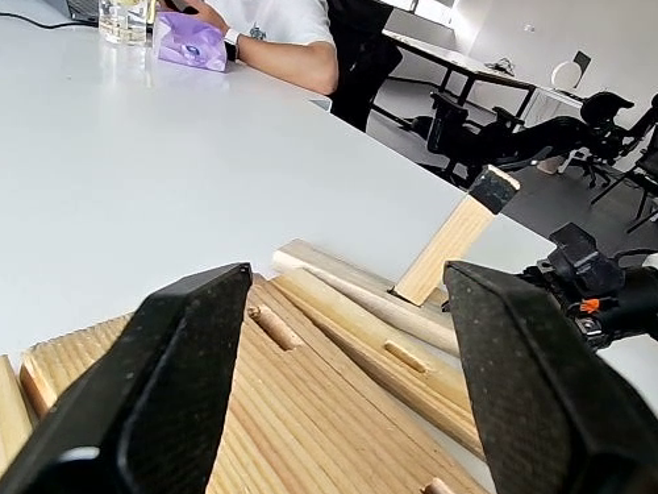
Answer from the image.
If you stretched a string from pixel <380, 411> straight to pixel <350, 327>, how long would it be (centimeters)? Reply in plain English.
Around 6.9 centimetres, point to point.
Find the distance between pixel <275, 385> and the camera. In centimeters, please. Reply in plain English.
About 20.6 centimetres from the camera.
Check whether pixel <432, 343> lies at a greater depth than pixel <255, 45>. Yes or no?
No.
